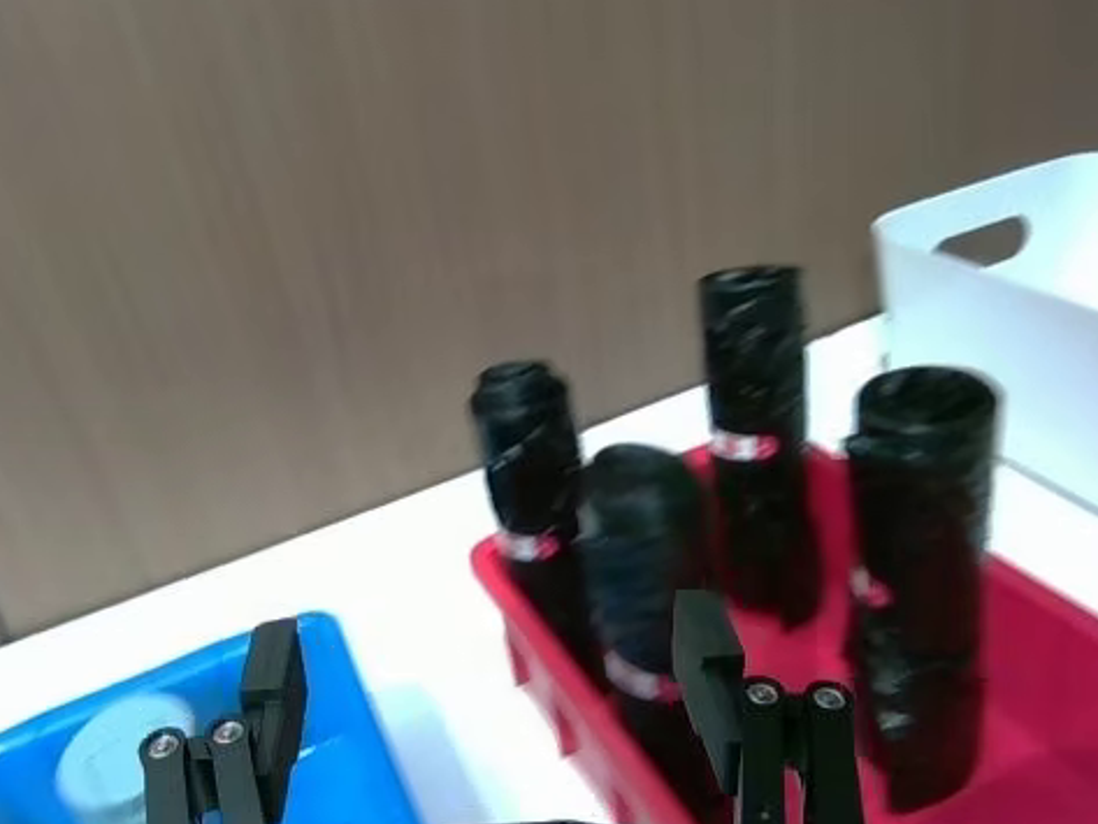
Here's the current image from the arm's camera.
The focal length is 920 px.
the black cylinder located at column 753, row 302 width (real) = 4.1cm
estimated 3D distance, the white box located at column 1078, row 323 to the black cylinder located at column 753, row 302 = 17.4cm
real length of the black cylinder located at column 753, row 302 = 16.1cm
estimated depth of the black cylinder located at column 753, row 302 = 38.7cm
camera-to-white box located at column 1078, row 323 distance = 42.9cm
